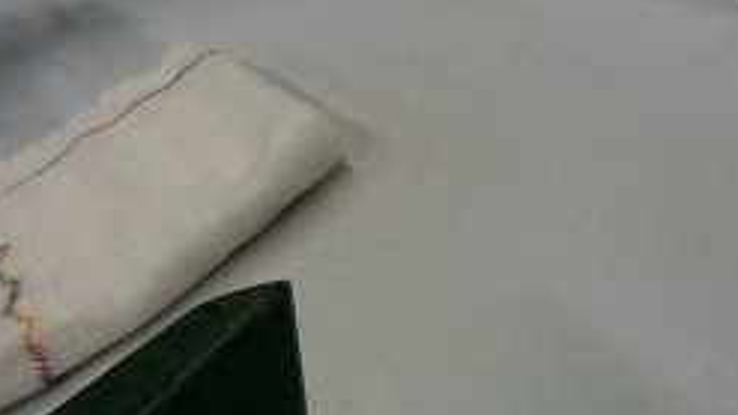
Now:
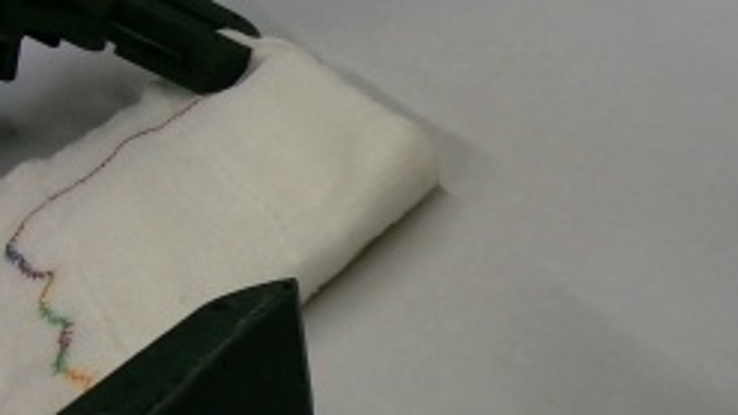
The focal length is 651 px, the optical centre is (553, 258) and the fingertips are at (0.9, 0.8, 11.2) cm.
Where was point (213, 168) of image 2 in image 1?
[151, 155]
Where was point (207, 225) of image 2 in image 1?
[142, 198]
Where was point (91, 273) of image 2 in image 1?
[40, 243]
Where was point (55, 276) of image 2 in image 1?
[9, 248]
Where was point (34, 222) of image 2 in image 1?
out of view
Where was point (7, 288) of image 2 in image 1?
out of view
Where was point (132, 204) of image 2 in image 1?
[80, 188]
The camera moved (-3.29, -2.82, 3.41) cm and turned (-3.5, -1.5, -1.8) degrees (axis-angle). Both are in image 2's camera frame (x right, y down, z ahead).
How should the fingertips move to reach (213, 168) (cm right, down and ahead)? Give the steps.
Same point in image 1: (151, 155)
Lens distortion: small
Without the rotation = (151, 155) rotated by (3.5, 1.5, 1.8) degrees = (174, 103)
Parallax in y = 103 - 168 = -65 px
Pixels from centre = 103 - 258 = -155 px
Depth = (focal length × move down - pixels from centre × move ahead) / parallax = (651 × (-2.82) - (-155) × 3.41) / (-65) = (-1835.82 - (-528.55)) / (-65) = -1307.27 / (-65) = 20.1 cm
Right of the camera = (x - centre x) × depth / focal length = (213 - 553) × 20.1 / 651 = -10.5 cm
Down from the camera = (y - centre y) × depth / focal length = (168 - 258) × 20.1 / 651 = -2.8 cm
Offset = (right, down, depth) - fingertips = (-10.5, -2.8, 20.1) - (0.9, 0.8, 11.2) = (-11.4, -3.6, 8.9) cm
Would closing now pinch that exact spot? no
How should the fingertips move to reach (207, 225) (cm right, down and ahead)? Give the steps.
Same point in image 1: (142, 198)
Lens distortion: small
Without the rotation = (142, 198) rotated by (3.5, 1.5, 1.8) degrees = (165, 146)
Parallax in y = 146 - 225 = -79 px
Pixels from centre = 146 - 258 = -112 px
Depth = (focal length × move down - pixels from centre × move ahead) / parallax = (651 × (-2.82) - (-112) × 3.41) / (-79) = (-1835.82 - (-381.92)) / (-79) = -1453.9 / (-79) = 18.4 cm
Right of the camera = (x - centre x) × depth / focal length = (207 - 553) × 18.4 / 651 = -9.8 cm
Down from the camera = (y - centre y) × depth / focal length = (225 - 258) × 18.4 / 651 = -0.9 cm
Offset = (right, down, depth) - fingertips = (-9.8, -0.9, 18.4) - (0.9, 0.8, 11.2) = (-10.7, -1.7, 7.2) cm
Would closing now pinch that exact spot? no
